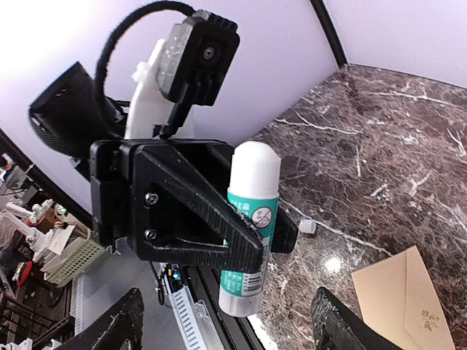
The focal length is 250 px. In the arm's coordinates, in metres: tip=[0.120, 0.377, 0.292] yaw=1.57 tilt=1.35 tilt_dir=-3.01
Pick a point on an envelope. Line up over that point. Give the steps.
Envelope: at (396, 293)
Going straight down, the gripper lands: below the image
Offset right in the image: about 0.108 m
Offset up in the image: about 0.059 m
Image right, in the arm's axes = (cos(yaw), sin(yaw)) = (cos(1.57), sin(1.57)) = (0.001, 1.000)
Image up, in the arm's axes = (-sin(yaw), cos(yaw)) = (-1.000, 0.001)
Move = offset right * image right + offset up * image up = 0.108 * (0.001, 1.000) + 0.059 * (-1.000, 0.001) = (-0.059, 0.108) m
New position = tip + move = (0.120, 0.377) + (-0.059, 0.108) = (0.061, 0.485) m
Distance to move = sqrt((-0.059)^2 + 0.108^2) = 0.123 m
Lined up to begin with (within 0.02 m)? 0.123 >= 0.02, so no
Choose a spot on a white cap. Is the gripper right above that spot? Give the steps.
White cap: at (255, 173)
Going straight down, the gripper lands: below the image
Offset right in the image: about 0.027 m
Offset up in the image: about 0.041 m
Image right, in the arm's axes = (cos(yaw), sin(yaw)) = (cos(1.57), sin(1.57)) = (0.001, 1.000)
Image up, in the arm's axes = (-sin(yaw), cos(yaw)) = (-1.000, 0.001)
Move = offset right * image right + offset up * image up = 0.027 * (0.001, 1.000) + 0.041 * (-1.000, 0.001) = (-0.041, 0.027) m
New position = tip + move = (0.120, 0.377) + (-0.041, 0.027) = (0.079, 0.404) m
Distance to move = sqrt((-0.041)^2 + 0.027^2) = 0.049 m
Lined up (within 0.02 m)? 0.049 >= 0.02, so no
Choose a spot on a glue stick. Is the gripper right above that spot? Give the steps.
Glue stick: at (253, 189)
Going straight down, the gripper lands: below the image
Offset right in the image: about 0.023 m
Offset up in the image: about 0.037 m
Image right, in the arm's axes = (cos(yaw), sin(yaw)) = (cos(1.57), sin(1.57)) = (0.001, 1.000)
Image up, in the arm's axes = (-sin(yaw), cos(yaw)) = (-1.000, 0.001)
Move = offset right * image right + offset up * image up = 0.023 * (0.001, 1.000) + 0.037 * (-1.000, 0.001) = (-0.037, 0.023) m
New position = tip + move = (0.120, 0.377) + (-0.037, 0.023) = (0.083, 0.400) m
Distance to move = sqrt((-0.037)^2 + 0.023^2) = 0.044 m
Lined up (within 0.02 m)? 0.044 >= 0.02, so no
